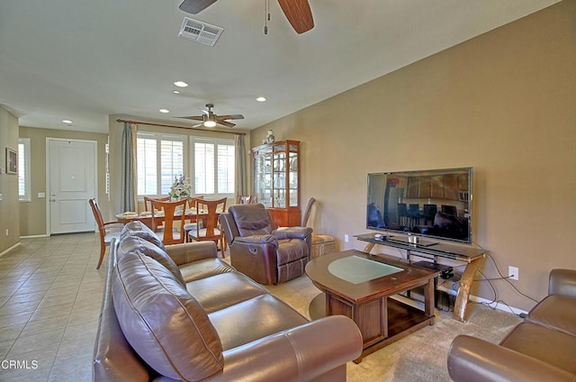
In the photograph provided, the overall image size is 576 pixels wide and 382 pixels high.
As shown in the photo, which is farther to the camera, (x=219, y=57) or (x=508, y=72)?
(x=219, y=57)

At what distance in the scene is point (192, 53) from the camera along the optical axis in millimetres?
2998

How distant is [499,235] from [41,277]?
541 cm

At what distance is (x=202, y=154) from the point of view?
6438 mm

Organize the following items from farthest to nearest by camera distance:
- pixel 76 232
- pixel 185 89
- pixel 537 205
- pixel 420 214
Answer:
1. pixel 76 232
2. pixel 185 89
3. pixel 420 214
4. pixel 537 205

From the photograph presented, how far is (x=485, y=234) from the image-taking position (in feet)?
9.04

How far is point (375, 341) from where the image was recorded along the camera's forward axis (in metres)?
1.99

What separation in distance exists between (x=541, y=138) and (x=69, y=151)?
880 centimetres

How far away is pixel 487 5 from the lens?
229 cm

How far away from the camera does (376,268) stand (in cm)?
243

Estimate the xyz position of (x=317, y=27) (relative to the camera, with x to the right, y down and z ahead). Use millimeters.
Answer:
(267, -1490, 2512)

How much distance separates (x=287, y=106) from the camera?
5082 mm

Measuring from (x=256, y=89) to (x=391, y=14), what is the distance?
2.24 meters

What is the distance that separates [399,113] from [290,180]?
2408mm

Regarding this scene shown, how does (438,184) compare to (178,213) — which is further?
(178,213)

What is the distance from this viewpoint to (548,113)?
237 cm

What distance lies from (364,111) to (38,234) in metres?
7.76

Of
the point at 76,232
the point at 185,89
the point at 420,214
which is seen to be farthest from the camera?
the point at 76,232

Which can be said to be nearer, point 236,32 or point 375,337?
point 375,337

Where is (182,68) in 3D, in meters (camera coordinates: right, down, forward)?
(-1.29, -1.49, 3.37)

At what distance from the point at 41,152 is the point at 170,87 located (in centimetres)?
482

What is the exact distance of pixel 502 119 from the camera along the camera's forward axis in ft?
8.63

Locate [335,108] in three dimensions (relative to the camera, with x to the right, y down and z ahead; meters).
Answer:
(0.77, -1.35, 4.51)
